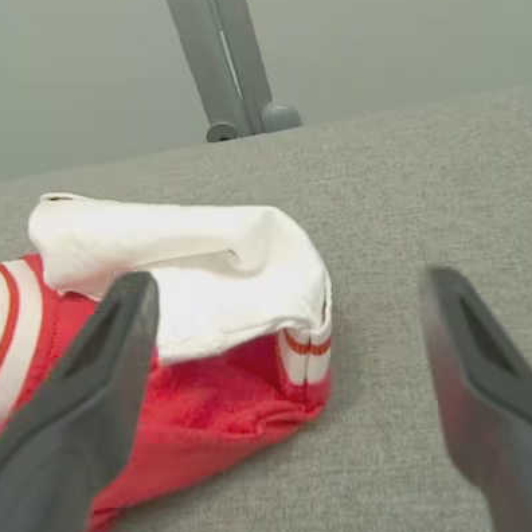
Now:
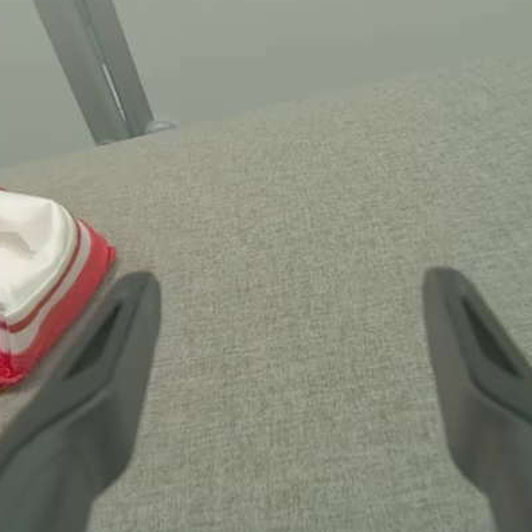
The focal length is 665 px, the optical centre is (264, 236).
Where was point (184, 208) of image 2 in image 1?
[351, 239]
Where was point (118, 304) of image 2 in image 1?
on the gripper
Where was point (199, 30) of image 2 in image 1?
[330, 3]
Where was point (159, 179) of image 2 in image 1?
[313, 194]
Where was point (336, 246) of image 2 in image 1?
out of view
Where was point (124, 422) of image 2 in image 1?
on the gripper
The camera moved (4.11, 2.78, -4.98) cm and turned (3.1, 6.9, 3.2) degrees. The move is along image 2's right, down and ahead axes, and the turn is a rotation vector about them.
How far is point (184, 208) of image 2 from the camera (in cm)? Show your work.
Same point in image 1: (351, 239)
Lens distortion: small
Without the rotation = (351, 239) rotated by (-3.1, -6.9, -3.2) degrees = (272, 272)
Disparity in x = 272 - 184 = 88 px
Pixels from centre = 272 - 264 = 8 px
Depth = (focal length * move right - pixels from centre * move ahead) / disparity = (665 * 4.11 - 8 * (-4.98)) / 88 = (2733.15 - (-39.84)) / 88 = 2772.99 / 88 = 31.5 cm
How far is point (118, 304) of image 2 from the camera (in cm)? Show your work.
Same point in image 1: it moves with the camera, so can't triangulate
Estimated depth: about 9.8 cm
